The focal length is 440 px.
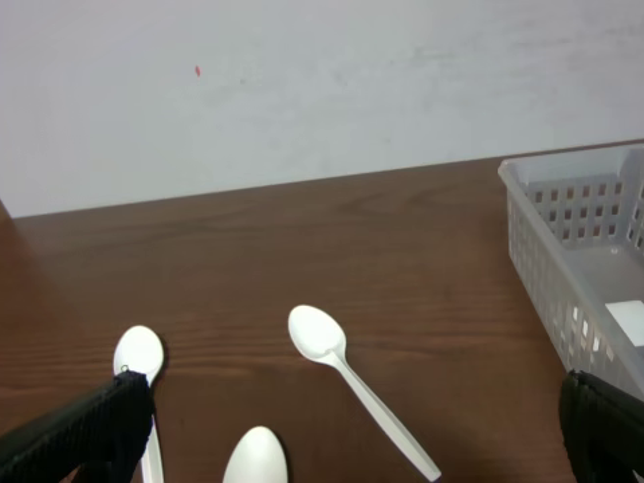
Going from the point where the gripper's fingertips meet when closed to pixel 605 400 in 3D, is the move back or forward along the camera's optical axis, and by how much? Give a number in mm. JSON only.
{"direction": "back", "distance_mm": 19}

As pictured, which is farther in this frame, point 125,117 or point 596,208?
point 125,117

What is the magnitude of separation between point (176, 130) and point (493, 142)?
414mm

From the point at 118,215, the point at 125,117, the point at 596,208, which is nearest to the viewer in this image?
the point at 596,208

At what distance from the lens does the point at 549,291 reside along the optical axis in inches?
11.16

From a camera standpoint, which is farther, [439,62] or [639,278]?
[439,62]

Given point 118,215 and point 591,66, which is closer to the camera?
point 591,66

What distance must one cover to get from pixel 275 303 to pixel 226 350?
0.06 m

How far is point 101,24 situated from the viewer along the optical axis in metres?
0.52

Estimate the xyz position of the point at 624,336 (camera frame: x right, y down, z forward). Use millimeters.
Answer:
(135, 42, 185)

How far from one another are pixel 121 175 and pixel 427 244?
43.8 cm

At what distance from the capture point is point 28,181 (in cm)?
63.9

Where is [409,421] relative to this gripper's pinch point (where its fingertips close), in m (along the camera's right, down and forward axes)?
(0.050, 0.079, 0.173)

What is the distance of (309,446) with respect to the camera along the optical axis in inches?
10.49

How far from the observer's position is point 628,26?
47.2 centimetres

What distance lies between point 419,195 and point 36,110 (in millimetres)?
500

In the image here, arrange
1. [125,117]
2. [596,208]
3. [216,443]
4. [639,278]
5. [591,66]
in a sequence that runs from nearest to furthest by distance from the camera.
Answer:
[216,443]
[639,278]
[596,208]
[591,66]
[125,117]

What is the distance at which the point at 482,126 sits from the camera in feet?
1.79

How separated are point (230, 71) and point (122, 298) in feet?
0.95

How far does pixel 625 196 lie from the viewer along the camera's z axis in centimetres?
34.6

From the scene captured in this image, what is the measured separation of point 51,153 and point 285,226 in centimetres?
35.4

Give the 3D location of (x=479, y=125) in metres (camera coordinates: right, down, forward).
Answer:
(0.203, -0.149, 0.546)

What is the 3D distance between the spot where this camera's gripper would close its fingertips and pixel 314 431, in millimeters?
199

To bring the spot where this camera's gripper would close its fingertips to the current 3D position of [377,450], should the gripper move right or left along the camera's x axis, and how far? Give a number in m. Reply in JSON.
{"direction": "right", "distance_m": 0.028}

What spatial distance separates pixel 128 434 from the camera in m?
0.09

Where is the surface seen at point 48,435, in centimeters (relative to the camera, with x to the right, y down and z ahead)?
(-4.2, 3.0, 6.9)

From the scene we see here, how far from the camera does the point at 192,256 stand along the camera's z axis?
19.15 inches
